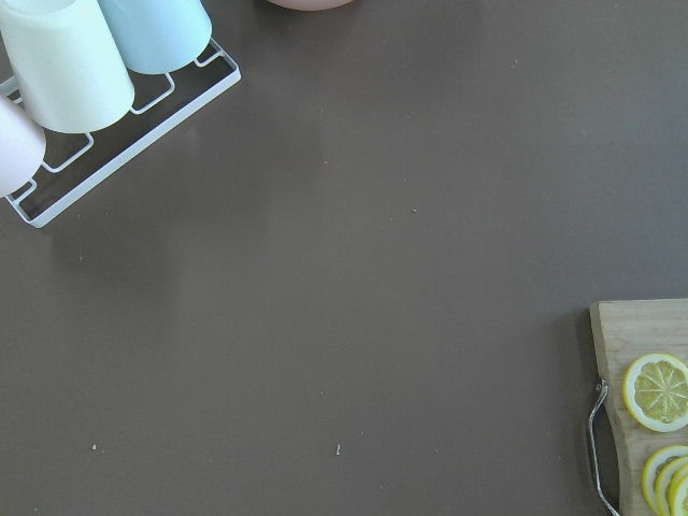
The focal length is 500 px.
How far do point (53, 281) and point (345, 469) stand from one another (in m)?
0.284

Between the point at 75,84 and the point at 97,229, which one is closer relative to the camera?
the point at 75,84

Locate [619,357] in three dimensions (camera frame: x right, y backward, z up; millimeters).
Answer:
(217, -393, -76)

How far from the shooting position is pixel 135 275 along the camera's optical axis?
418 millimetres

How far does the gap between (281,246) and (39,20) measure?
22.5 cm

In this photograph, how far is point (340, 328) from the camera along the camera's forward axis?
41.1 centimetres

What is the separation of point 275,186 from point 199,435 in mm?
215

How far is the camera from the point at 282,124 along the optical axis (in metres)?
0.456

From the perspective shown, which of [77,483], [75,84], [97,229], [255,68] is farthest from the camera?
[255,68]

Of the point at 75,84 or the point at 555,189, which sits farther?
the point at 555,189

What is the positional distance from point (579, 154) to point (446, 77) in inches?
5.57

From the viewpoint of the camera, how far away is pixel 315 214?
0.435 m

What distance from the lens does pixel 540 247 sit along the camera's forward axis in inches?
17.02

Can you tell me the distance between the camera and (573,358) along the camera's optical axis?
40.9 cm

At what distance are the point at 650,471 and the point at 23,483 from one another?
47.0 cm

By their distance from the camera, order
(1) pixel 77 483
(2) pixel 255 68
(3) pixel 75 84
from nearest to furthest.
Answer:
(3) pixel 75 84, (1) pixel 77 483, (2) pixel 255 68

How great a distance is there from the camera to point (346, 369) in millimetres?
403

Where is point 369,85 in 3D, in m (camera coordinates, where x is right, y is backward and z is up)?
(0.023, -0.469, 0.165)

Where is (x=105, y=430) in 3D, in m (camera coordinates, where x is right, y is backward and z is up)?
(-0.185, -0.386, -0.131)

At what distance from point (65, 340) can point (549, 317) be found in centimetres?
39.7

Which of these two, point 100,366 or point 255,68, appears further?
point 255,68

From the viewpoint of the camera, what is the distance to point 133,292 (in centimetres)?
41.4

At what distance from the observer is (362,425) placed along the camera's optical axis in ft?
1.286
